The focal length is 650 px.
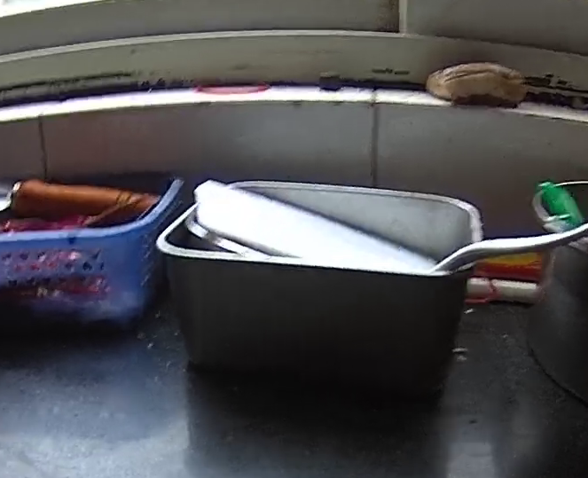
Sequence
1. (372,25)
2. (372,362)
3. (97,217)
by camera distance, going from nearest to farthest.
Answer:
(372,362) < (97,217) < (372,25)

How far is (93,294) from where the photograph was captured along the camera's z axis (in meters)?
0.32

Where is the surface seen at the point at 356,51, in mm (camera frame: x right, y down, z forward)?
(39, -120, 416)

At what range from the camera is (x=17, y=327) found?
330mm

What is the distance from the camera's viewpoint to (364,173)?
0.39 m

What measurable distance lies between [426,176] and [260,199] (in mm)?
105

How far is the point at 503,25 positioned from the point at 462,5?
29mm

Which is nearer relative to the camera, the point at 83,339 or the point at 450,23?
the point at 83,339

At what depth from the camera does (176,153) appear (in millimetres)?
391

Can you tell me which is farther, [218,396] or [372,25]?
[372,25]

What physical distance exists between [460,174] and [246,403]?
193 millimetres

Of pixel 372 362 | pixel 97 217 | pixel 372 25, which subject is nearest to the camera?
pixel 372 362

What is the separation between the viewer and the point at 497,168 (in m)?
0.38

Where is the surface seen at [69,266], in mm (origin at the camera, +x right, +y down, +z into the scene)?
(-107, 10, 313)

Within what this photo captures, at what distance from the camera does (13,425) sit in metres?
0.26

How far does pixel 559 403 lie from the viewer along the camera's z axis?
27.1 centimetres

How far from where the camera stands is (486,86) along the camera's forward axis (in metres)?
0.37

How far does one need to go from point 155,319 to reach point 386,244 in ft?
0.40

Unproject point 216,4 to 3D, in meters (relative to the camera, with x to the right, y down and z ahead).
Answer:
(-0.051, -0.167, 0.452)

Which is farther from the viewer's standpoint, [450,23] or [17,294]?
[450,23]

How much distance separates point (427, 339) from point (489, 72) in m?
0.19

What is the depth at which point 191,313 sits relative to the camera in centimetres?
28.2

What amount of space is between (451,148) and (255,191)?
0.12m
